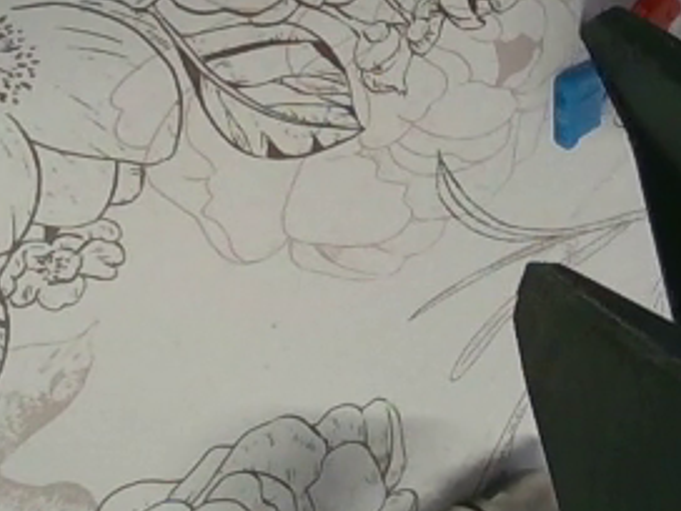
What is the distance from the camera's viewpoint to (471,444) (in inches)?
12.01

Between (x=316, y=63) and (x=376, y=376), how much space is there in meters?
0.098

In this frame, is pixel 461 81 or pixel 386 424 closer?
pixel 461 81

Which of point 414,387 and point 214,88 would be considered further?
point 414,387

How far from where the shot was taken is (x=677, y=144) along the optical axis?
0.215 meters

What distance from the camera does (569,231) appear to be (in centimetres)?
27.1

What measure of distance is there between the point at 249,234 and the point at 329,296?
33 millimetres

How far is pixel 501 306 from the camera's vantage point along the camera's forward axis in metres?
0.274

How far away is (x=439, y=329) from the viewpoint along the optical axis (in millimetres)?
264

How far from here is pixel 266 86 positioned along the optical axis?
0.189 metres

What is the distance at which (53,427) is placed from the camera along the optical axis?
208 mm

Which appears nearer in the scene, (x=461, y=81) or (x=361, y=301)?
(x=461, y=81)

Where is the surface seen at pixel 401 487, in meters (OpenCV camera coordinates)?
(0.017, 0.067, 0.297)

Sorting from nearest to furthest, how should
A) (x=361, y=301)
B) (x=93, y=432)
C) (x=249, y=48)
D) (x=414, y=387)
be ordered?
(x=249, y=48)
(x=93, y=432)
(x=361, y=301)
(x=414, y=387)

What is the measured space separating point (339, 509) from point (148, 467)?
7.3 centimetres

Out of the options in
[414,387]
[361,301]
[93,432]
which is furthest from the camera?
[414,387]

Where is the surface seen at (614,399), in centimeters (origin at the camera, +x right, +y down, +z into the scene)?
(3.1, 1.6, 11.8)

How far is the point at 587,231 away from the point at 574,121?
43mm

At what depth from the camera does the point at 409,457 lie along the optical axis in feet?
0.953

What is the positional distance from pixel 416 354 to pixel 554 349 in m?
0.126

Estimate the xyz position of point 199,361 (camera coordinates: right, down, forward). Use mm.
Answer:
(-32, 24, 222)

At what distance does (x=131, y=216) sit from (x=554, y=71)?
0.106 m

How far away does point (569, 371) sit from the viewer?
0.133 metres
